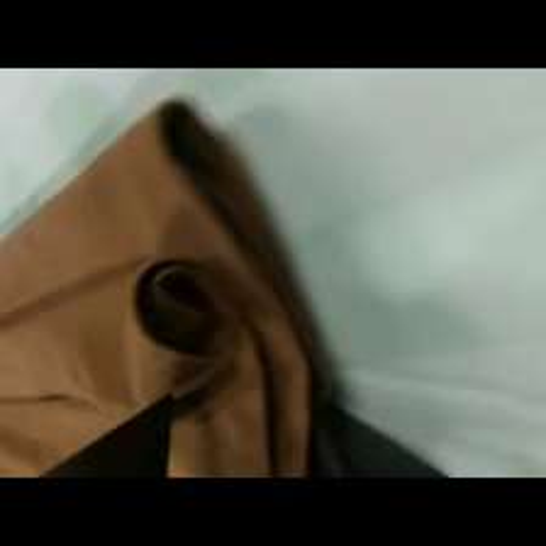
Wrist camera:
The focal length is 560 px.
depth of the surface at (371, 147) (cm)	13.9
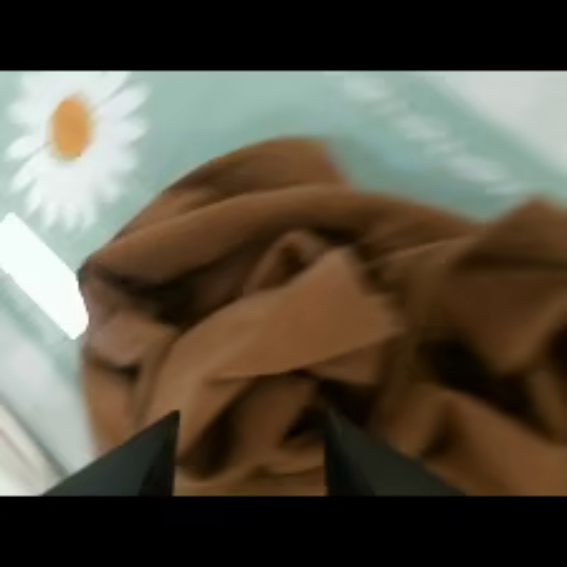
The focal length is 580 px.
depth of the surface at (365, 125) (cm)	29.1
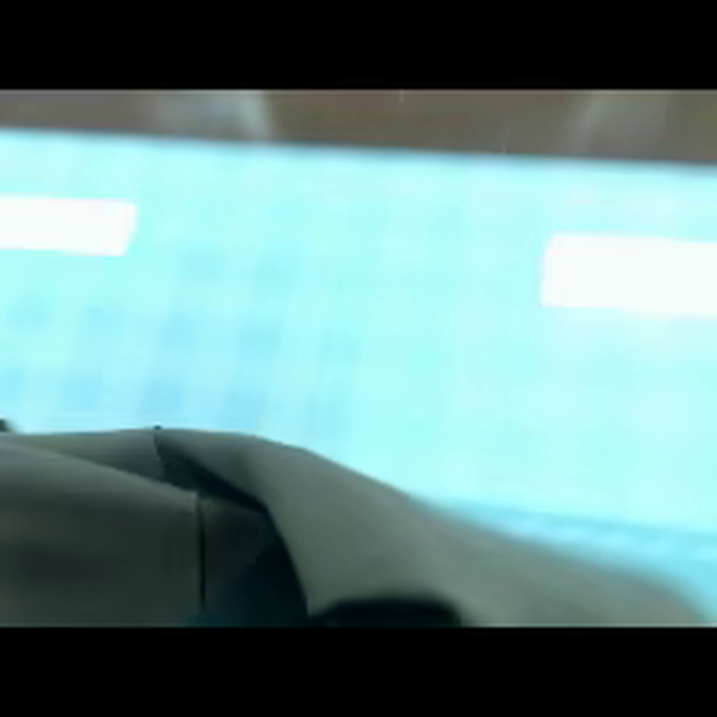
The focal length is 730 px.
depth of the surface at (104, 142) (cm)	80.7
